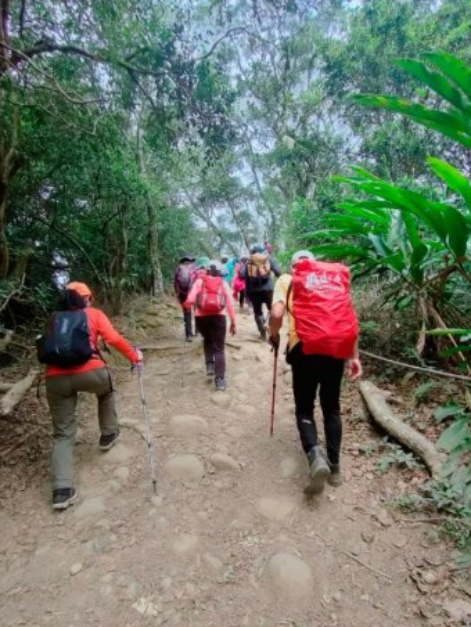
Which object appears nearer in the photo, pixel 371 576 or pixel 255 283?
pixel 371 576

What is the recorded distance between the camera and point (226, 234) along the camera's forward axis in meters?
34.0

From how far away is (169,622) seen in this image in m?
2.09

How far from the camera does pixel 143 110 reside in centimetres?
1020

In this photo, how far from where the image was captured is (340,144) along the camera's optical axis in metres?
15.9

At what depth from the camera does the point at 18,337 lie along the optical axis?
22.7 ft

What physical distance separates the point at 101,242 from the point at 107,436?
7604 millimetres

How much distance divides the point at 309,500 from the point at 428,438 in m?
1.32

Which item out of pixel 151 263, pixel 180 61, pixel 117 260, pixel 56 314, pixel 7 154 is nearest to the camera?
pixel 56 314

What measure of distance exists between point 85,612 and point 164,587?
48 centimetres

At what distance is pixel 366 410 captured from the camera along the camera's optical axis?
400 cm

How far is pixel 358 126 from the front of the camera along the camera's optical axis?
1539 centimetres

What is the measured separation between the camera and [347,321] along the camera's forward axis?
288 cm

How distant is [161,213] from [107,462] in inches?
457

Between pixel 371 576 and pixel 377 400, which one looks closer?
pixel 371 576

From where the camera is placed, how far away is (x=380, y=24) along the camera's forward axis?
13500 millimetres

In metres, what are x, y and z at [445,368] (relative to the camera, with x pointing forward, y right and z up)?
(3.96, 2.36, -0.63)

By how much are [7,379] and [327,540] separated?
5.23 meters

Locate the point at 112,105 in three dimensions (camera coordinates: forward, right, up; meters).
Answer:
(7.32, -2.20, 3.74)

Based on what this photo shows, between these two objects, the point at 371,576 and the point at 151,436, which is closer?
the point at 371,576

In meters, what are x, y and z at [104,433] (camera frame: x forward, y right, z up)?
(4.02, -1.41, -1.33)

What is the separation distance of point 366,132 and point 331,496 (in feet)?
50.6

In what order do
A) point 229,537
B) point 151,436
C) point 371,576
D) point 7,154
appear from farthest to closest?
point 7,154 > point 151,436 > point 229,537 > point 371,576
